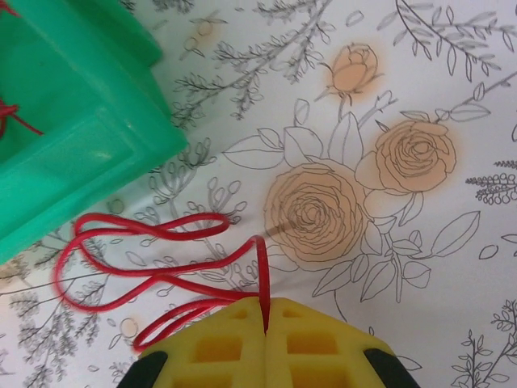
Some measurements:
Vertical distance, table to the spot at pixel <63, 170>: 3.8 centimeters
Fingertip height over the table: 3.0 centimeters
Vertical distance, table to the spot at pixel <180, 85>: 0.0 centimeters
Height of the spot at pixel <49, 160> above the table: 4.1 centimeters
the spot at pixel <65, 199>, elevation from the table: 3.3 centimeters
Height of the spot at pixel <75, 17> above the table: 5.9 centimeters
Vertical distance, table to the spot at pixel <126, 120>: 4.1 centimeters
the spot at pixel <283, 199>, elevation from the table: 0.0 centimeters
